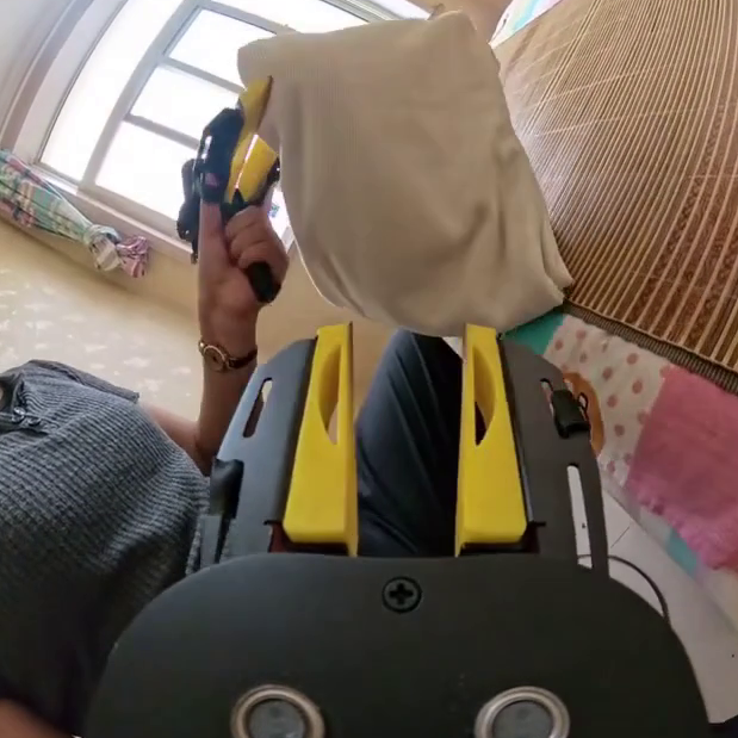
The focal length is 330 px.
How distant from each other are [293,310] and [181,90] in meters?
1.553

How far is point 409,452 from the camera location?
0.446 meters

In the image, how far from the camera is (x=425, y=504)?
0.401 m

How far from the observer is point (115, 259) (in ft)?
4.722

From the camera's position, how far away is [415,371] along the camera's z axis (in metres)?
0.508

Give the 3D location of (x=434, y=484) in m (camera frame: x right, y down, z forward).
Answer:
(0.082, 0.150, 0.414)

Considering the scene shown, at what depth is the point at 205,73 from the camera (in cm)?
135.0

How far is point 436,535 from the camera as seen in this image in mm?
375

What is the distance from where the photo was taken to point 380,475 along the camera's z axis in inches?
17.44

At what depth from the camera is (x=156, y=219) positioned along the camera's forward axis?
1637mm

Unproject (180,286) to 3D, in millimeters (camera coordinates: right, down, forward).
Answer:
(-1082, -443, 1711)

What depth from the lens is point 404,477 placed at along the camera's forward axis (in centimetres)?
42.9

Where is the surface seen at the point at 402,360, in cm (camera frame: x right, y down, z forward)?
(5.3, -1.3, 53.6)
